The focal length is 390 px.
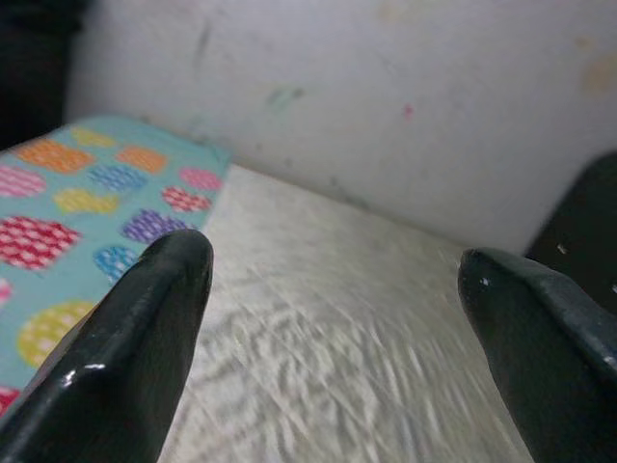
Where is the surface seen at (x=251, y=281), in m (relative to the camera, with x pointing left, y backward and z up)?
(0.126, -0.801, -0.100)

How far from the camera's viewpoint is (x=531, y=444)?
74 mm

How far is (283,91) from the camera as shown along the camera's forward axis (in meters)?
1.298

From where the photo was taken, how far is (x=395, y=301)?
947 millimetres

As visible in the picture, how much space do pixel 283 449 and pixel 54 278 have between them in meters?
0.435

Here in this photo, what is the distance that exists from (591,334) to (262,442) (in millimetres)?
523

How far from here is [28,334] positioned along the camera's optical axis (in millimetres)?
514

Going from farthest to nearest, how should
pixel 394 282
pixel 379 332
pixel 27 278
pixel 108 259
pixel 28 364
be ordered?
pixel 394 282
pixel 379 332
pixel 108 259
pixel 27 278
pixel 28 364

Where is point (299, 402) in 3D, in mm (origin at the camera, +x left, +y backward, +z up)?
(20, -581, -252)

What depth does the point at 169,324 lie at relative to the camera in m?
0.071

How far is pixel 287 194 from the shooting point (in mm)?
1295

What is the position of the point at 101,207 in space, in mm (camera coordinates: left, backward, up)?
(442, -820, 51)

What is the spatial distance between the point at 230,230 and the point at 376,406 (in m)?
0.520

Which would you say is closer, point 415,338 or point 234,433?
point 234,433

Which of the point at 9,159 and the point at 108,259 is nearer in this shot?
the point at 108,259

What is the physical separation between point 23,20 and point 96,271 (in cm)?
68.7

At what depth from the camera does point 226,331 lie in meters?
0.654

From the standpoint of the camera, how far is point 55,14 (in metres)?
0.985

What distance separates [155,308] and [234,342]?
0.605m

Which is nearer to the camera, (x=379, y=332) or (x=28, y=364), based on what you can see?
(x=28, y=364)

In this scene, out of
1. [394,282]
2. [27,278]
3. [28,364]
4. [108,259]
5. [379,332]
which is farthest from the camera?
[394,282]

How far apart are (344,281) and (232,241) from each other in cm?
27.9

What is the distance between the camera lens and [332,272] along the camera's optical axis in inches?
37.66
